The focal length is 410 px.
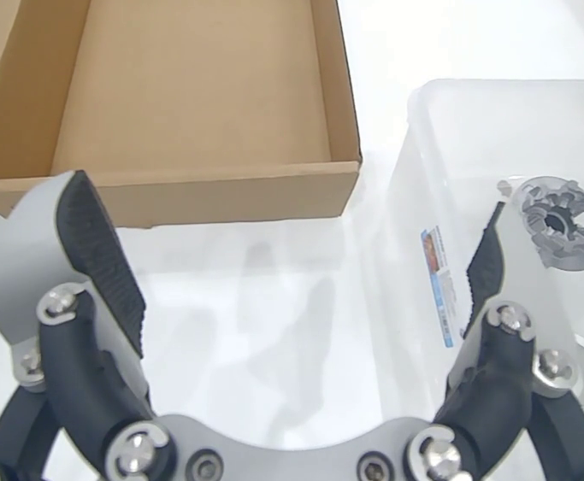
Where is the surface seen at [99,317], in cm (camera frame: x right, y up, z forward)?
(-4.0, -1.6, 8.5)

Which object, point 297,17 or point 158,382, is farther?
point 297,17

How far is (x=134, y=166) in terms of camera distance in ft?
0.95

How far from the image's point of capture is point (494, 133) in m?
0.26

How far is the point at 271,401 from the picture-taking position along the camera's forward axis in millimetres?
250

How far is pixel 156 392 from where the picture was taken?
9.70 inches

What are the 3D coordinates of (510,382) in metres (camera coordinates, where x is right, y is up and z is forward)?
(0.038, -0.025, 0.077)

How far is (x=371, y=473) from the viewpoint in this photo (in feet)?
0.22

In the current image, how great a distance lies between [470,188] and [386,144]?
0.225ft

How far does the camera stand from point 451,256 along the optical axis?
19.0cm

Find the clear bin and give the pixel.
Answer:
(414,119)

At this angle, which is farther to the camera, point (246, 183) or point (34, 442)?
point (246, 183)

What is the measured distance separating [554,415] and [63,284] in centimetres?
10.3

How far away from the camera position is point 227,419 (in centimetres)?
24.5

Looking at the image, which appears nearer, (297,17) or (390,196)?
(390,196)

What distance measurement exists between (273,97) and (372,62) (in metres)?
0.09

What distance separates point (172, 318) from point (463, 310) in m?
0.17

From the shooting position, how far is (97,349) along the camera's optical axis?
80 mm
